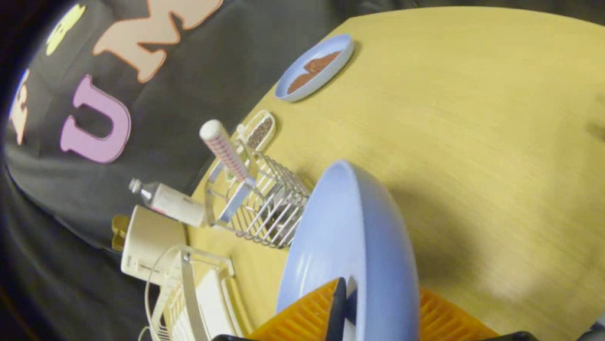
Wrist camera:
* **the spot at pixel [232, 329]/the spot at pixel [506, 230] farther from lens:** the spot at pixel [232, 329]
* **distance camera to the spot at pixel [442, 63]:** 24.9 cm
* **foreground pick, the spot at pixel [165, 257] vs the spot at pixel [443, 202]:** the spot at pixel [443, 202]
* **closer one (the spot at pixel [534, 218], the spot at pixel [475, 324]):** the spot at pixel [475, 324]
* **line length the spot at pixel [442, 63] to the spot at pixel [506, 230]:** 24.0 cm
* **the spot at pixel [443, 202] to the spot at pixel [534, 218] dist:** 7.7 cm
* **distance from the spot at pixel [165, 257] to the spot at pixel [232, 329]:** 27.8 cm
